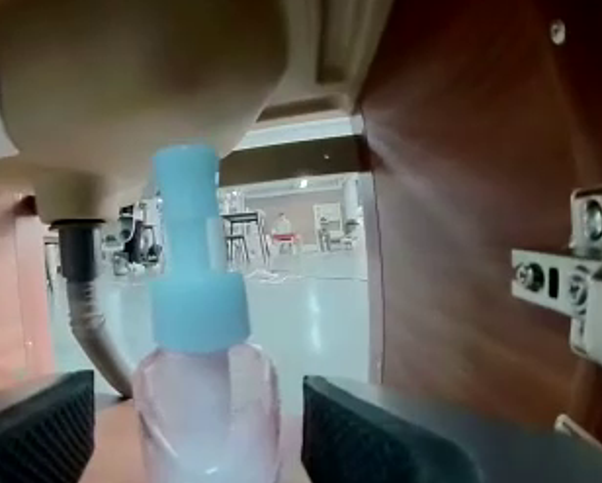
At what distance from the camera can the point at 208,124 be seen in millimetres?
192

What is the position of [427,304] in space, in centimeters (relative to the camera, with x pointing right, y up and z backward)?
(9.8, -4.7, -23.4)

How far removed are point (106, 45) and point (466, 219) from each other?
216 millimetres

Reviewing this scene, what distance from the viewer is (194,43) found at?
13.5cm

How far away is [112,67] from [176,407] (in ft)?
0.53

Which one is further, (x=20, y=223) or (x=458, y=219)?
(x=20, y=223)

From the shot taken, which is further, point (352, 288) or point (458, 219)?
point (352, 288)

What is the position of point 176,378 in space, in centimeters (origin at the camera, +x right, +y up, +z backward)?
(-3.3, -4.0, -7.6)

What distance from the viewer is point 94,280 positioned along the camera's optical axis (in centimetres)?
20.8

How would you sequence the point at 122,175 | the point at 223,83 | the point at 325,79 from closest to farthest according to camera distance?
the point at 223,83
the point at 122,175
the point at 325,79

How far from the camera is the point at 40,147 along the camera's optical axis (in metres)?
0.14

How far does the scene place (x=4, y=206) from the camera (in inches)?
12.45

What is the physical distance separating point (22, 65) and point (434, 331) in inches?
12.63

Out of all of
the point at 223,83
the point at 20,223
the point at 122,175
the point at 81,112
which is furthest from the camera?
the point at 20,223

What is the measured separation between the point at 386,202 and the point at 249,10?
0.22m

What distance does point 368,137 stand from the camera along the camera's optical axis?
0.34m

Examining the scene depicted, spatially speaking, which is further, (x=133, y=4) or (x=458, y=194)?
(x=458, y=194)

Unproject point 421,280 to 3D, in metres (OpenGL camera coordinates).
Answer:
(0.096, -0.030, -0.243)

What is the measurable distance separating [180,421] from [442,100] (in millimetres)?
204

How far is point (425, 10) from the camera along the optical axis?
6.12 inches

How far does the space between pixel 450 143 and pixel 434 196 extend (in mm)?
41

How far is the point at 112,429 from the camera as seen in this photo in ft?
0.67

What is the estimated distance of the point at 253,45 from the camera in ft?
0.56
